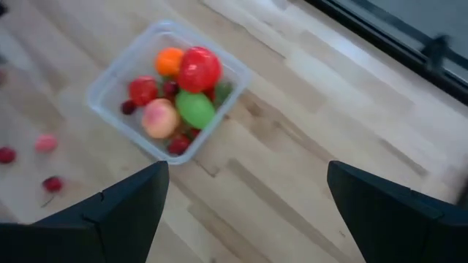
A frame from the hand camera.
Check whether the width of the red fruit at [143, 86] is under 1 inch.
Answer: No
